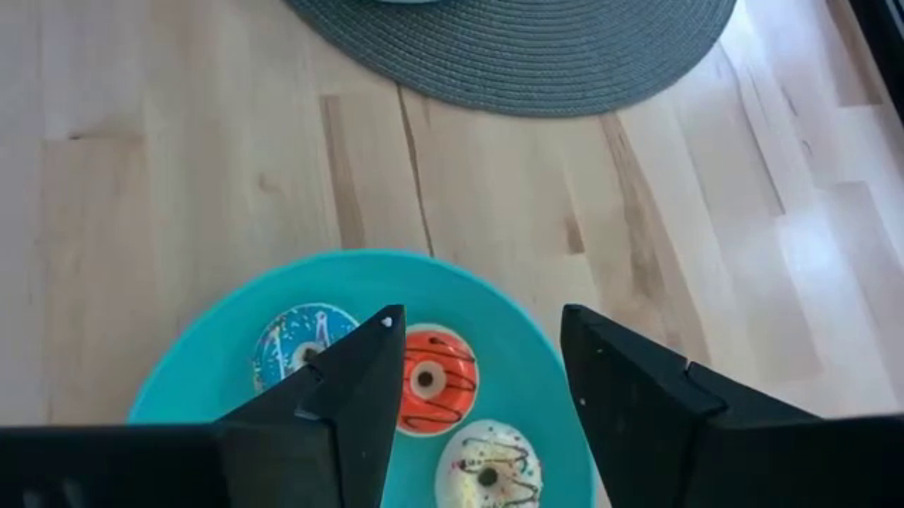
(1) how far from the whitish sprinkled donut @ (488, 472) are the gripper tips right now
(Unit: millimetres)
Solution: 120
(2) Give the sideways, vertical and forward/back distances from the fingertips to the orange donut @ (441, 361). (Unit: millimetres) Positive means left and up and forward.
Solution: (14, -61, 78)
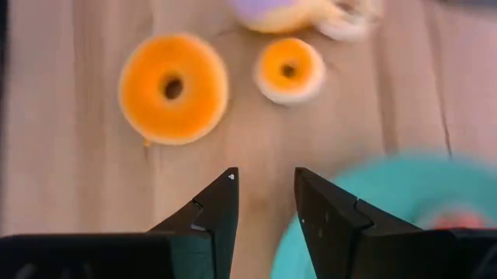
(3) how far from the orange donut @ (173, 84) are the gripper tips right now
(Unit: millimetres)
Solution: 112
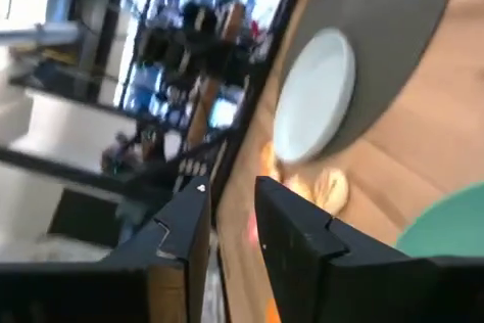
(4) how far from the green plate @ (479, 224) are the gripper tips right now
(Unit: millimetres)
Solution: 178
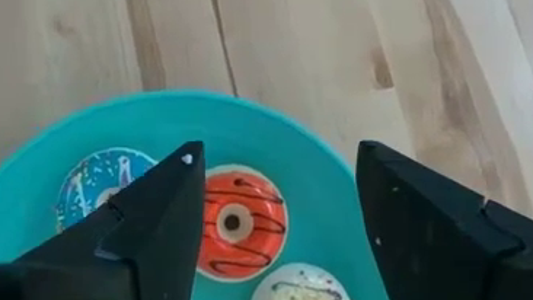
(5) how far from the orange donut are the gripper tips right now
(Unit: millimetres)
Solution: 100
